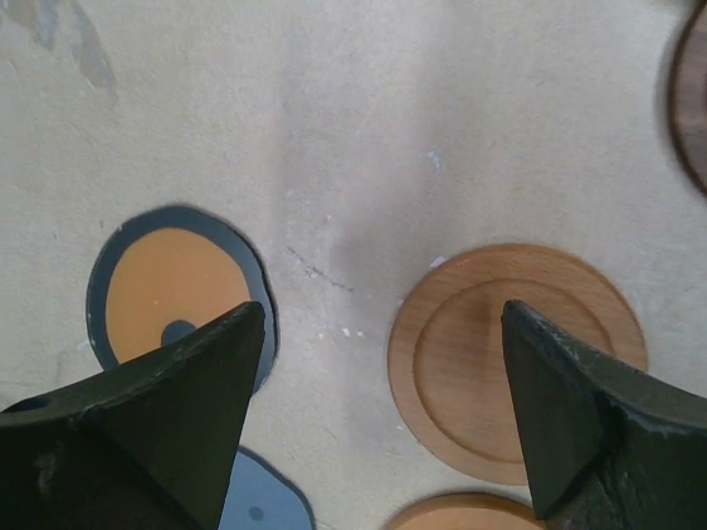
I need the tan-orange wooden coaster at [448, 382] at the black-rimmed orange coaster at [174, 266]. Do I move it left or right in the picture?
left
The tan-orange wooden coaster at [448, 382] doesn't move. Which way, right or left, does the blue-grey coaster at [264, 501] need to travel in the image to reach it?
right
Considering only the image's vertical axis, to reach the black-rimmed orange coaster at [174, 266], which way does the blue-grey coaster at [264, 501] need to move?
up
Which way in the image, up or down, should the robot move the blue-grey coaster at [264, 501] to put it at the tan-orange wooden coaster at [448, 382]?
up
